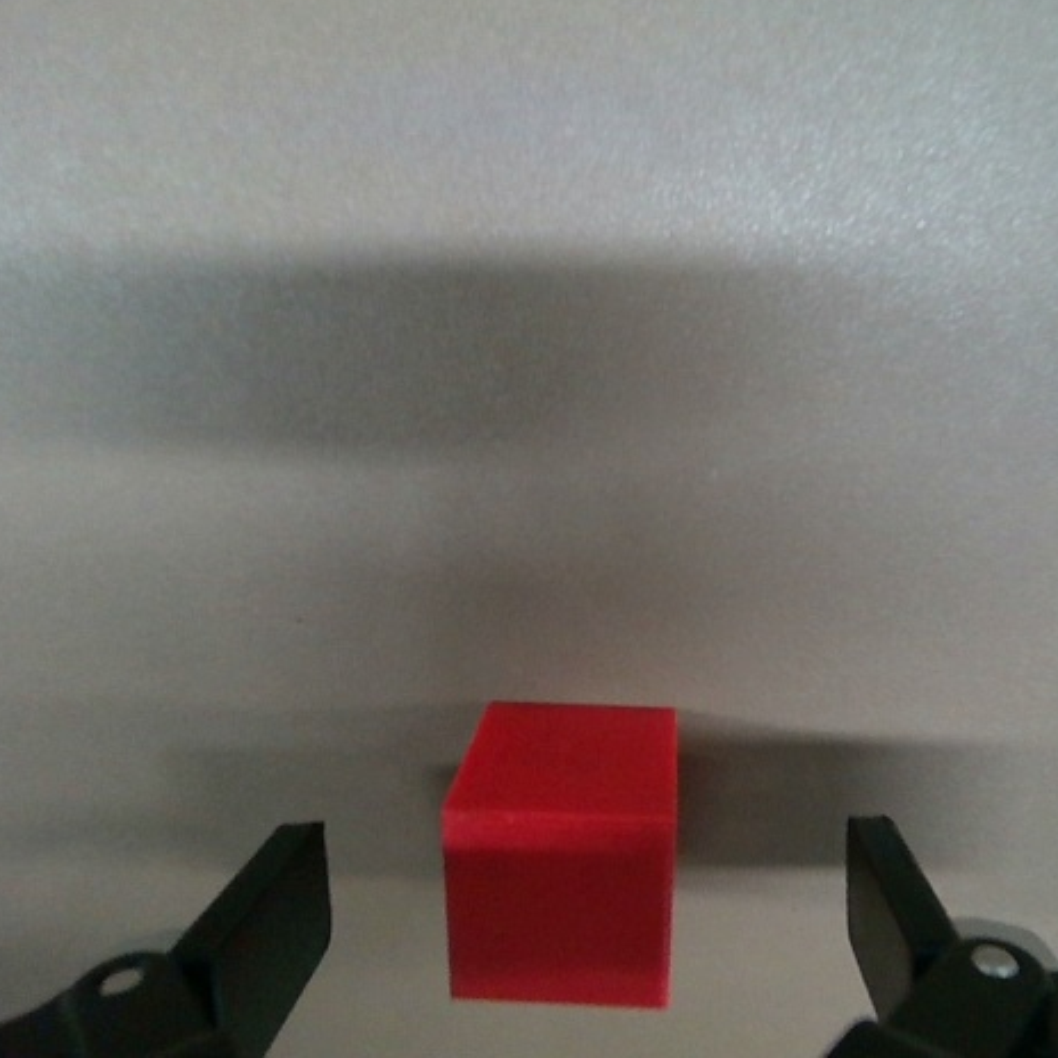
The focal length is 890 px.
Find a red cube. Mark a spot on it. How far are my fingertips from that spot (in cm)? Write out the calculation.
Where the fingertips would meet: at (588, 835), depth ≈ 16.4 cm
Red cube: at (559, 881), depth ≈ 13.2 cm
Ahead = object depth − fingertip depth = 13.2 − 16.4 = -3.2 cm
Right of the fingertips ≈ -0.2 cm
Down from the fingertips ≈ -0.5 cm
Distance = √(ahead² + right² + down²) = √((-3.2)² + (-0.2)² + (-0.5)²) = 3.2 cm
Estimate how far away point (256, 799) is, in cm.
16.8
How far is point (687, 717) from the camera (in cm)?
16.0
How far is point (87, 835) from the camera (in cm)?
17.2
